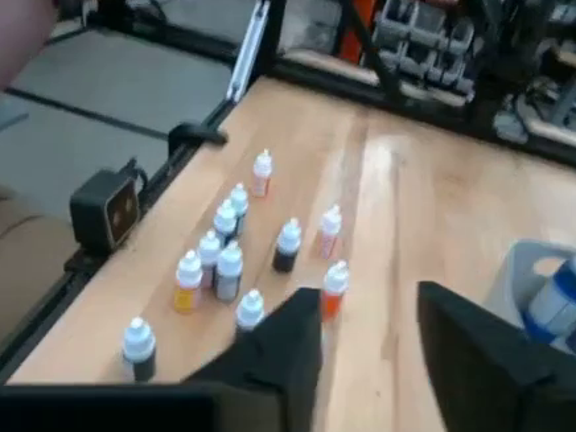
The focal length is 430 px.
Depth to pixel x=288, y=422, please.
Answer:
65 millimetres
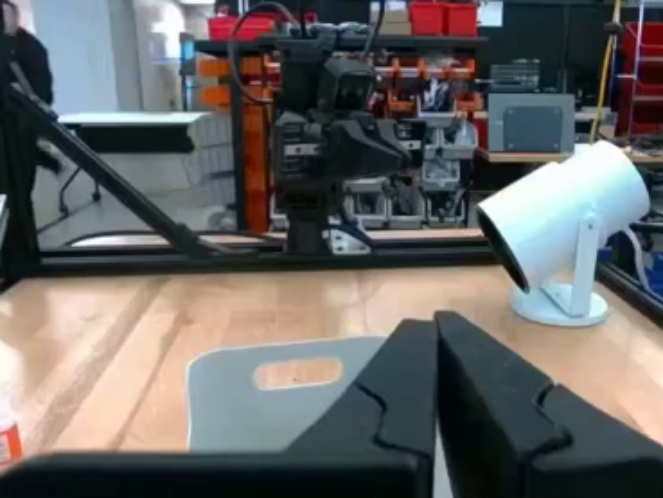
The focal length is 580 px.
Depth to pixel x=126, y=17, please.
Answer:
4945 millimetres
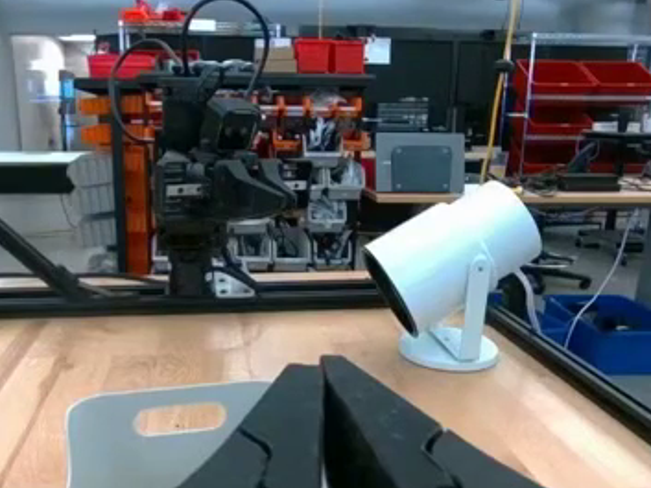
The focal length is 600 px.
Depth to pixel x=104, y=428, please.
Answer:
350 millimetres
